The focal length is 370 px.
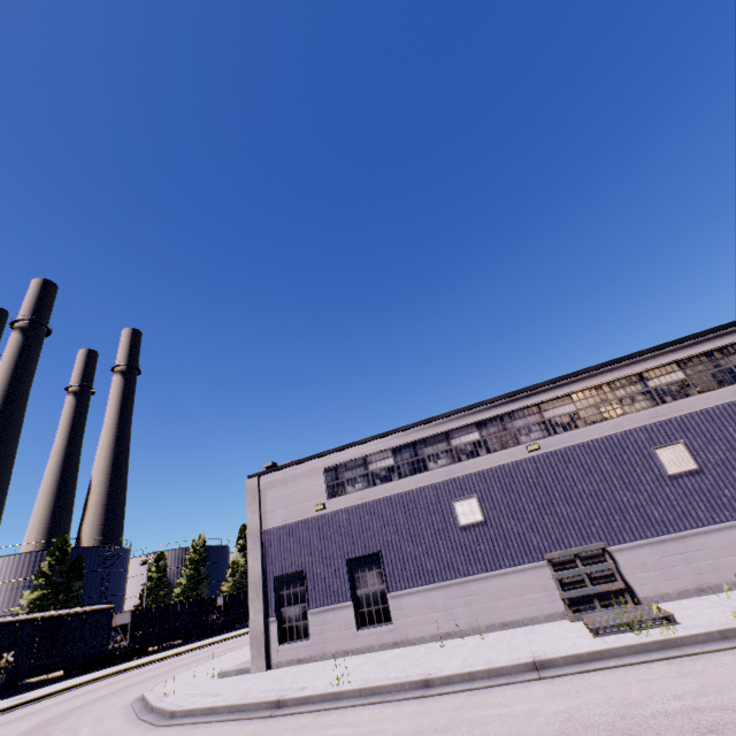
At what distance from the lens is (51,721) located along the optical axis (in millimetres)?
15672

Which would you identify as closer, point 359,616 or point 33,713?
point 359,616

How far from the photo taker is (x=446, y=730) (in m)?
6.61

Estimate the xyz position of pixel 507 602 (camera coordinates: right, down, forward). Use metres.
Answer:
(4.85, 8.12, 12.77)

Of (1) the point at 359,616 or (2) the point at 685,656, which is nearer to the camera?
(2) the point at 685,656

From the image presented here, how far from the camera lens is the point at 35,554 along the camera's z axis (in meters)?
46.8

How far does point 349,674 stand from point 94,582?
5626 cm

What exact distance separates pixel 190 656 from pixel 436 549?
28.4 meters

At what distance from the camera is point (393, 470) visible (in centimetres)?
1627

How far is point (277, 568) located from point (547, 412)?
43.8 ft

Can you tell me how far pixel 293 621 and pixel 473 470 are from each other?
9667mm

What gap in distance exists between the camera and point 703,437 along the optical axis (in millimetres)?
12688

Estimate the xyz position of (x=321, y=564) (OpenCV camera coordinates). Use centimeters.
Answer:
(-197, 831, 1559)

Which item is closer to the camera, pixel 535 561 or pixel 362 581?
pixel 535 561

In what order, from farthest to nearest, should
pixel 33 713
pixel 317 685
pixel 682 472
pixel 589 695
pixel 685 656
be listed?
pixel 33 713 > pixel 682 472 > pixel 317 685 > pixel 685 656 > pixel 589 695

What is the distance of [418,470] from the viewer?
15.9 meters

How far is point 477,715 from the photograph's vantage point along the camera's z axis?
22.8 ft

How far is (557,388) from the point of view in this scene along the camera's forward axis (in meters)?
15.1

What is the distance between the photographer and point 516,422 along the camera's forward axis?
15.2m

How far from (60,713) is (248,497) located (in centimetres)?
1301

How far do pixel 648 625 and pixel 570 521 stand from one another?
4.62 meters

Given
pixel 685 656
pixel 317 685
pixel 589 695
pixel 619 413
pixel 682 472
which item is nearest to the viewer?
pixel 589 695

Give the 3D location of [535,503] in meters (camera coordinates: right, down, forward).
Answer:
(6.22, 5.03, 13.69)
